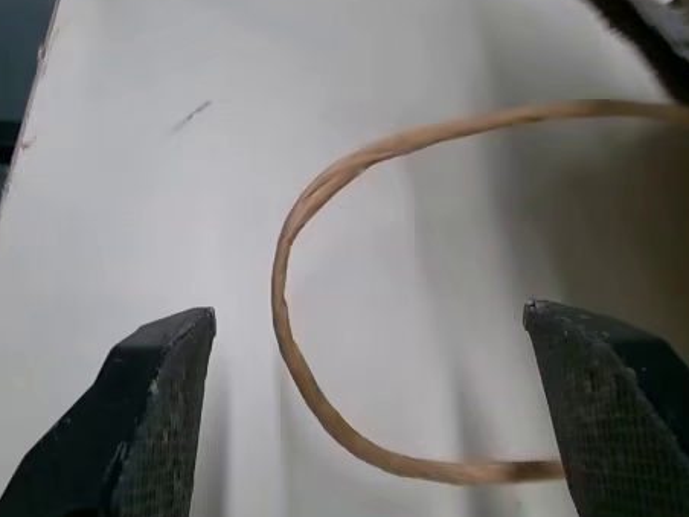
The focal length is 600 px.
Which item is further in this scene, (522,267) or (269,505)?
(522,267)

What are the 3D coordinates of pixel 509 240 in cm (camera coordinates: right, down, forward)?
(4.9, -0.5, 18.0)

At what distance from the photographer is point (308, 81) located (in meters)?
0.191

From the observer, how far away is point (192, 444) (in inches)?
3.42

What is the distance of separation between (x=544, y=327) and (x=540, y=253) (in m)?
0.088

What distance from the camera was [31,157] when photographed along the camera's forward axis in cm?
16.0

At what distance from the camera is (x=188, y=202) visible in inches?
6.44

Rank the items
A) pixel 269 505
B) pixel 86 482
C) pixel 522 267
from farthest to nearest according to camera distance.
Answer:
pixel 522 267, pixel 269 505, pixel 86 482

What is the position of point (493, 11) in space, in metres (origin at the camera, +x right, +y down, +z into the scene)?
(0.054, -0.091, 0.224)

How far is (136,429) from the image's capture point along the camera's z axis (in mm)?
64

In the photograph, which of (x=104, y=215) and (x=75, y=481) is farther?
(x=104, y=215)

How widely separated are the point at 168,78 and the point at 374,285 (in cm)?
9.0

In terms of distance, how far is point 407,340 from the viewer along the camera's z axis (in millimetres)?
158

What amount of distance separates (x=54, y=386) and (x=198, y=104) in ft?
0.299

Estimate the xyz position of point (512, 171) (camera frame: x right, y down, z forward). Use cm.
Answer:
(5.3, -2.7, 19.1)

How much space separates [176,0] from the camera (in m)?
0.196

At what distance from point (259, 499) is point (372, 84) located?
0.131 meters

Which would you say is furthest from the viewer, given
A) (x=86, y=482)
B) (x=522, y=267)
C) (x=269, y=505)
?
(x=522, y=267)

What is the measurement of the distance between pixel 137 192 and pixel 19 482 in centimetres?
11.3

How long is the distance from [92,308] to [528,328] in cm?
10.3

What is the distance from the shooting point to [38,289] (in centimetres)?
14.5

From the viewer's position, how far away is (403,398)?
0.150 meters

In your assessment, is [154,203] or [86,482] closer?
[86,482]
